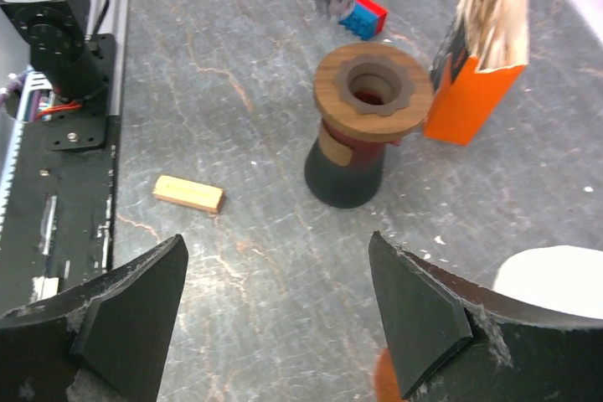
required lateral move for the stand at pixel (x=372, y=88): Right.
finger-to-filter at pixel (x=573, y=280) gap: 4.8 inches.
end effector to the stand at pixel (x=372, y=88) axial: 7.9 inches.
